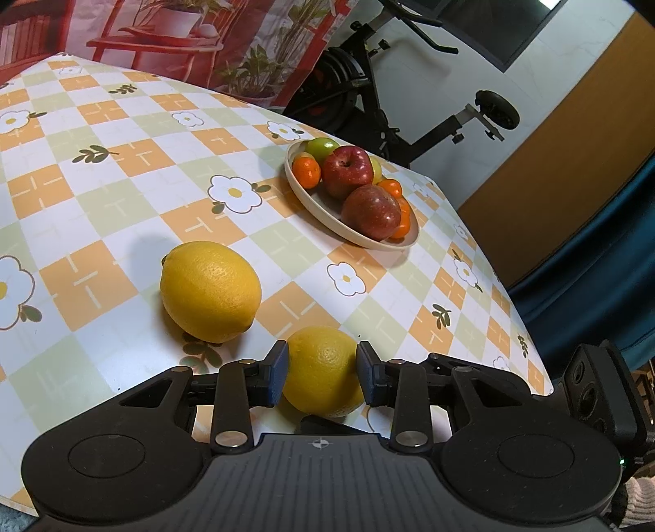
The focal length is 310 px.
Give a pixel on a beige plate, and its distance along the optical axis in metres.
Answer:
(301, 192), 0.301 metres

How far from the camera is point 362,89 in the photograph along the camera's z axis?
116.7 centimetres

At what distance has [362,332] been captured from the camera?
260 mm

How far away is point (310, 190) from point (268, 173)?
53mm

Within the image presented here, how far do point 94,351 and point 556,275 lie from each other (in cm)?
107.3

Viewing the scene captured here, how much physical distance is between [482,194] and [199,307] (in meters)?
0.935

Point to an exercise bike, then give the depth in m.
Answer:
(369, 82), 1.135 m

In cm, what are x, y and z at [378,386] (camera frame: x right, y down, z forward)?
(2.0, 3.9, 10.4)

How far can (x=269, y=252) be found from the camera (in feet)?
0.859

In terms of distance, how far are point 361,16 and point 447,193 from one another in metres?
0.981

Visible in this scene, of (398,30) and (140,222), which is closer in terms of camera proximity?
(140,222)

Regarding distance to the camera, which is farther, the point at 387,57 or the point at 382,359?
the point at 387,57

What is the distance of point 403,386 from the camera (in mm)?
86

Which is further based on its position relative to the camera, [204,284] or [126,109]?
[126,109]

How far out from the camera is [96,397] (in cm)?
12.4

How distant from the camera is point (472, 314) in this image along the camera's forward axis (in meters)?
0.383

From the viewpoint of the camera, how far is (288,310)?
23.4 centimetres

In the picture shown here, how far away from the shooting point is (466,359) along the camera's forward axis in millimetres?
316

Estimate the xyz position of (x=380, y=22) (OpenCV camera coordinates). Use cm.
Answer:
(25.9, -110.4, 97.0)
